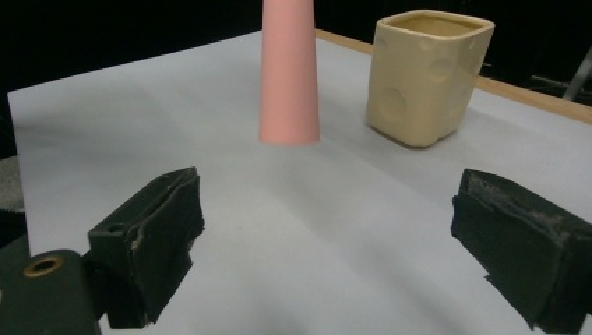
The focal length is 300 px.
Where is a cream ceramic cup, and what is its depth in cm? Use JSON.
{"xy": [430, 42], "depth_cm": 23.8}
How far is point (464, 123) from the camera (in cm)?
33.9
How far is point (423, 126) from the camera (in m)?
0.282
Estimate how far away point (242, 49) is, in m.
0.563
